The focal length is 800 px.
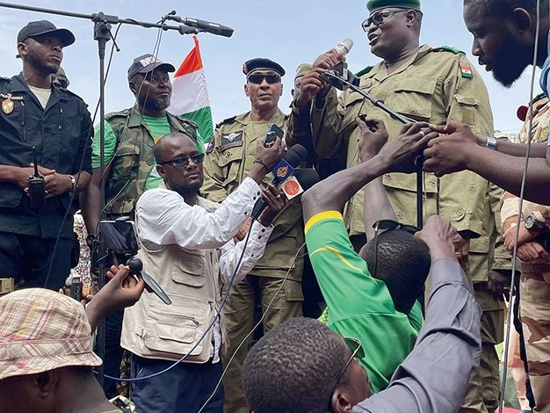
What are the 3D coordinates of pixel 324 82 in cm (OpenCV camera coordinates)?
(29, -73, 464)

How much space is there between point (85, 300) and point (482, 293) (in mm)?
2007

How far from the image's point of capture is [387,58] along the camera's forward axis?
487cm

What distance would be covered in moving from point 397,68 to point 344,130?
53 cm

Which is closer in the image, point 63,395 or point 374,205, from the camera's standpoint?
point 63,395

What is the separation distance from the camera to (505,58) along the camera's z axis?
3.04 meters

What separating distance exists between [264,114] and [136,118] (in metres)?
0.99

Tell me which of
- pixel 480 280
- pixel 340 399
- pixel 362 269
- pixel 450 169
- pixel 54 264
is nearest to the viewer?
pixel 340 399

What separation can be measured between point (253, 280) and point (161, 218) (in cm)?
100

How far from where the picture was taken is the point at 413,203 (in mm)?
4372

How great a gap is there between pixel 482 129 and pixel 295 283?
5.35 ft

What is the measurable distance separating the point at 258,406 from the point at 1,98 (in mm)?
3912

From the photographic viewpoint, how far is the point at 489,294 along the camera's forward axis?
418 centimetres

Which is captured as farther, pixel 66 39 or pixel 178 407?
pixel 66 39

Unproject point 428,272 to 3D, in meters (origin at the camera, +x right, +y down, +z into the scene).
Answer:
(0.54, 0.23, 2.85)

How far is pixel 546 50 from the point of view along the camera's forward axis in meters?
2.96

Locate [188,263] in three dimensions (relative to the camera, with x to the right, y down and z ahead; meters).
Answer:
(-0.52, 0.34, 4.78)

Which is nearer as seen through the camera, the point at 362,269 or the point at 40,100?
the point at 362,269

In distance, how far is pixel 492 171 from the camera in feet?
9.36

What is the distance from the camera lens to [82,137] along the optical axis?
5.43 meters

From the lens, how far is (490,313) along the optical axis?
4156 mm

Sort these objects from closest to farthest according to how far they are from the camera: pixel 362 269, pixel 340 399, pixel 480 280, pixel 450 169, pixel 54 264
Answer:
1. pixel 340 399
2. pixel 362 269
3. pixel 450 169
4. pixel 480 280
5. pixel 54 264

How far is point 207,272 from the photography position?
4863 millimetres
